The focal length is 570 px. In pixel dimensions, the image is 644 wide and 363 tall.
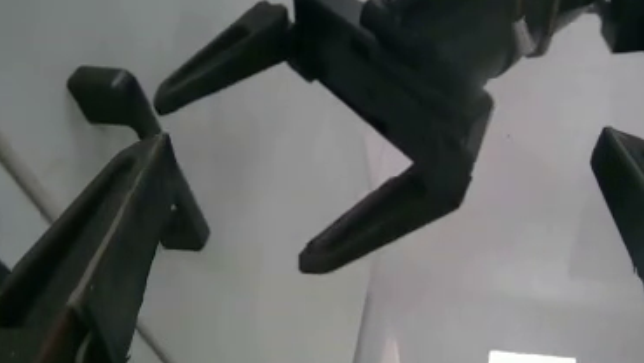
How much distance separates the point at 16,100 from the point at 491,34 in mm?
176

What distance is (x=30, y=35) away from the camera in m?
0.208

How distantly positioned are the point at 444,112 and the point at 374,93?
0.034m

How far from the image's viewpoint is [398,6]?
219 millimetres

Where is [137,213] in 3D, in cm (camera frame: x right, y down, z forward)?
(-3.3, 0.6, 10.4)

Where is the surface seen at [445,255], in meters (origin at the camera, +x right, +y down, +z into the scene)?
(0.190, 0.114, 0.872)

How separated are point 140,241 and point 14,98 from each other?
0.131 metres

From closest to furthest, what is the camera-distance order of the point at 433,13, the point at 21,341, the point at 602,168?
the point at 21,341 → the point at 602,168 → the point at 433,13

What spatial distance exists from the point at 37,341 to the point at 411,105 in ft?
0.576

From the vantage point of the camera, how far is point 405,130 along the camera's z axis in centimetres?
23.4

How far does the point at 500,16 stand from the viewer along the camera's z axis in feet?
0.701

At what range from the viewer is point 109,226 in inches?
3.75

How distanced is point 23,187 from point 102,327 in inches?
5.85

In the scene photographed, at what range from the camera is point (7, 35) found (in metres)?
0.199

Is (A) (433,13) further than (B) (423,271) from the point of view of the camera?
No

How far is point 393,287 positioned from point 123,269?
0.778 metres

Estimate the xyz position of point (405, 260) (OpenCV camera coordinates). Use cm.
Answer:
(12.8, 12.2, 87.2)

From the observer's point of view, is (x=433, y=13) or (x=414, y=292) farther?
(x=414, y=292)

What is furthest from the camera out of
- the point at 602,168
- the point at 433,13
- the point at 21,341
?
the point at 433,13

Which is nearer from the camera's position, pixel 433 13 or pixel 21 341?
pixel 21 341

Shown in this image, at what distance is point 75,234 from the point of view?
3.73 inches

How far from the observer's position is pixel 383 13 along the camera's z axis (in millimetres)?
221

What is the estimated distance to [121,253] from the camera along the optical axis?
9.6 cm
